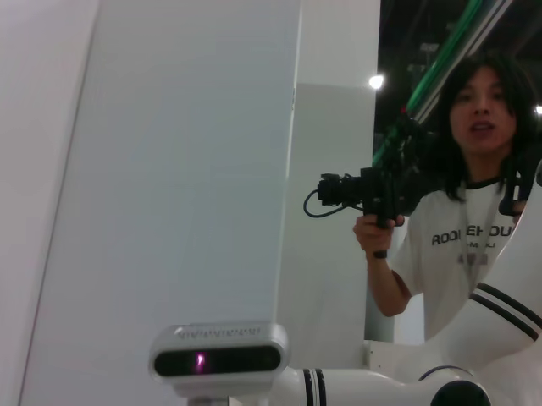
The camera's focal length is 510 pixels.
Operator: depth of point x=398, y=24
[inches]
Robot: 172.2
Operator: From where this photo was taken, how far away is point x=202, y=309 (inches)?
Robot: 33.3
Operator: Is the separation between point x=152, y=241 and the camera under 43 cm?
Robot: no
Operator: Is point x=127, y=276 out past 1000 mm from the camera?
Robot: no
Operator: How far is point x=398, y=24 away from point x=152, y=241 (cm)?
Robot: 406.0
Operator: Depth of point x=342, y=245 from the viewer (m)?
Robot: 1.947
